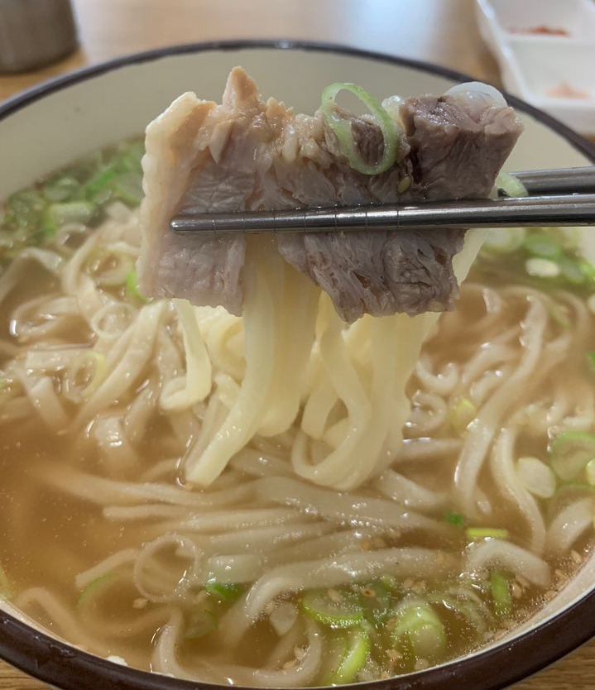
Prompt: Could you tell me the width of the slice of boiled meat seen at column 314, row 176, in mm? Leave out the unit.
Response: 35

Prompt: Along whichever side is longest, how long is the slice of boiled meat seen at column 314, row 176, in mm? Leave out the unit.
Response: 60

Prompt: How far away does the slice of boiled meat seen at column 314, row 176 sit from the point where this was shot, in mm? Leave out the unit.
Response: 164

